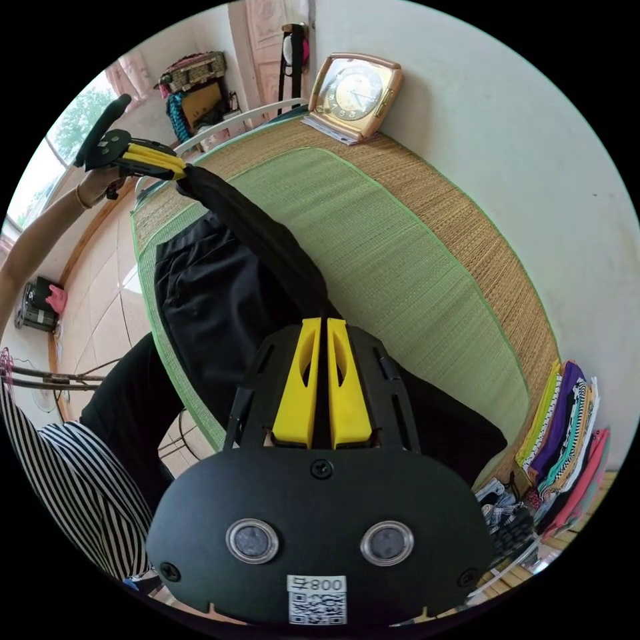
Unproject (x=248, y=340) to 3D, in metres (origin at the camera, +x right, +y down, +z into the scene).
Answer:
(-0.142, 0.028, 0.347)

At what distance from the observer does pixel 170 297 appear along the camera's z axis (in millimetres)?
365

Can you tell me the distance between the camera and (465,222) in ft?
1.377

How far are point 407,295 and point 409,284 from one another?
2.7 centimetres

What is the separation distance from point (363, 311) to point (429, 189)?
0.482m

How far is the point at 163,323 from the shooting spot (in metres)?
0.359

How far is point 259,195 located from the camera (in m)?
0.437

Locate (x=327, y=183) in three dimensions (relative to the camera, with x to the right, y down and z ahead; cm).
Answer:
(1.7, -40.7, 44.3)

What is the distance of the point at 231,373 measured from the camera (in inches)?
13.61

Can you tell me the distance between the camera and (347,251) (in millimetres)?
401

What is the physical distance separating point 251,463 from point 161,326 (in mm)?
488

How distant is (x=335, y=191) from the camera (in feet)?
1.430

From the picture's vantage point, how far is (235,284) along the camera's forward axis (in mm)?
364

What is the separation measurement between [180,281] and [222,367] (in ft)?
0.763

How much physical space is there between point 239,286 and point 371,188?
445 mm

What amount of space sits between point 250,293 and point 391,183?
20.30 inches

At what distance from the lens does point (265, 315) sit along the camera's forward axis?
13.71 inches

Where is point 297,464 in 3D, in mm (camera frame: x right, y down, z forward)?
(-7, 41, 46)
